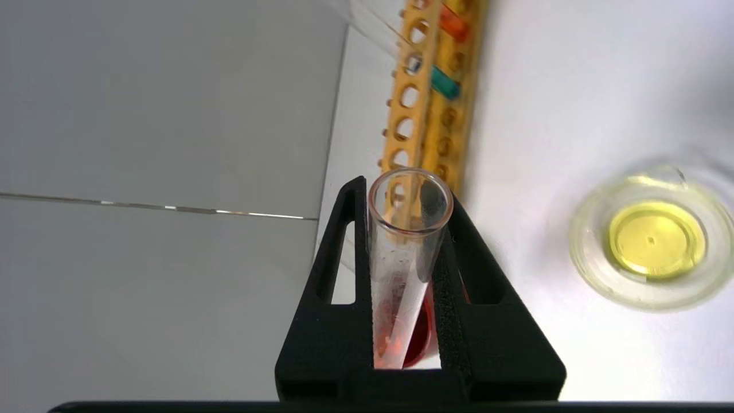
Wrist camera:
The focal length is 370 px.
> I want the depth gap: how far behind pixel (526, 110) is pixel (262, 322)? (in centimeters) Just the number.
14.8
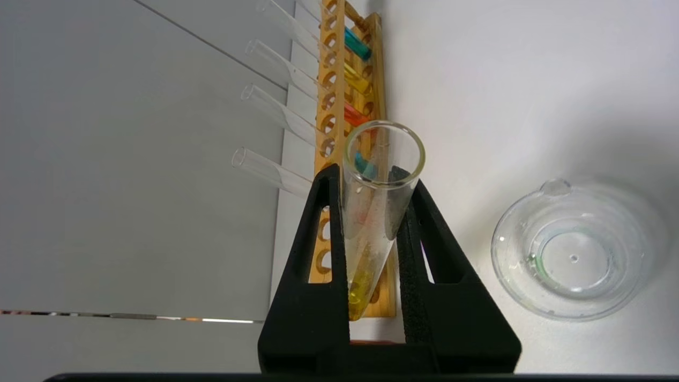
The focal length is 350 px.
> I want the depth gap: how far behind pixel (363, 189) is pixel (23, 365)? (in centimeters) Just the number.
19.4
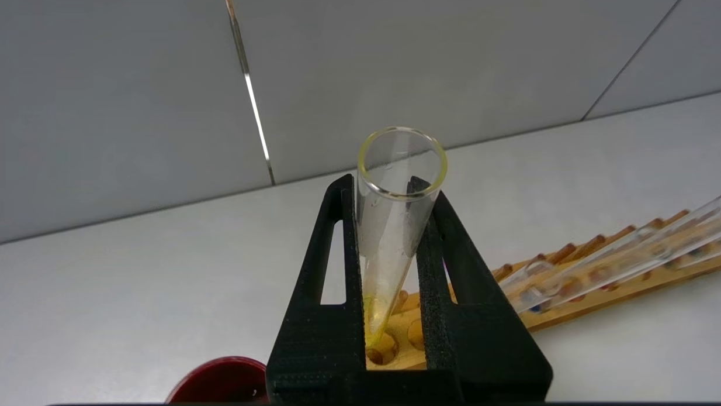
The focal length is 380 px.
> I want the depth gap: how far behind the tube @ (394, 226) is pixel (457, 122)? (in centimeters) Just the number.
29.1
